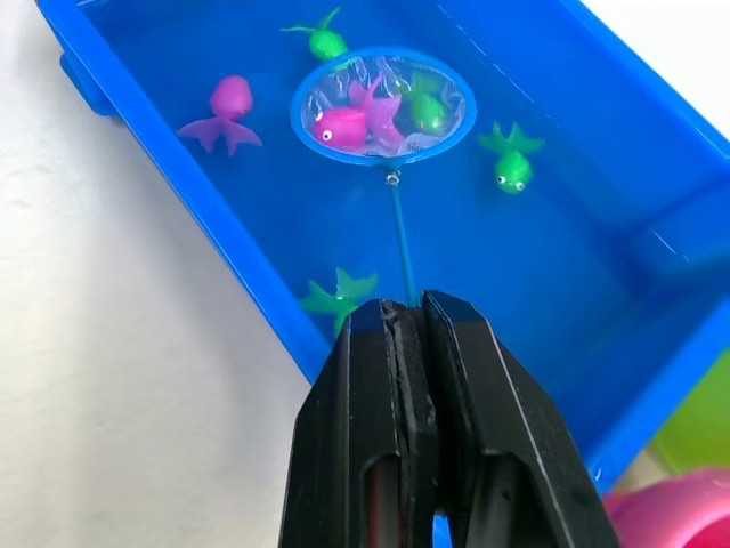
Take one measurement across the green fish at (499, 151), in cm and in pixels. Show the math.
Physical size ≈ 3.2 cm
Endpoints: (479, 139), (532, 170)
Apparent size = √((532 − 479)² + (170 − 139)²) = 61 px
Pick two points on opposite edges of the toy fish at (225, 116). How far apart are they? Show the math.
Physical size ≈ 3.2 cm
Endpoints: (186, 125), (249, 111)
Apparent size = √((249 − 186)² + (125 − 111)²) = 65 px
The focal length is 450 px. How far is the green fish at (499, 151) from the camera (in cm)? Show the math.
Depth = focal length × physical size ÷ apparent size = 450 × 3.2 ÷ 61 = 23.6 cm
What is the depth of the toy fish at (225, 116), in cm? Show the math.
Depth = focal length × physical size ÷ apparent size = 450 × 3.2 ÷ 65 = 22.2 cm
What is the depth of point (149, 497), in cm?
16.9
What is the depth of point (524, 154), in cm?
22.9
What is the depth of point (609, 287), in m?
0.214
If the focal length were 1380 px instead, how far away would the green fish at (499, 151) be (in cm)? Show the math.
Depth = focal length × physical size ÷ apparent size = 1380 × 3.2 ÷ 61 = 72.4 cm
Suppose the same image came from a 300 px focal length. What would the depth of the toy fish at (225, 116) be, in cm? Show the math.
Depth = focal length × physical size ÷ apparent size = 300 × 3.2 ÷ 65 = 14.8 cm
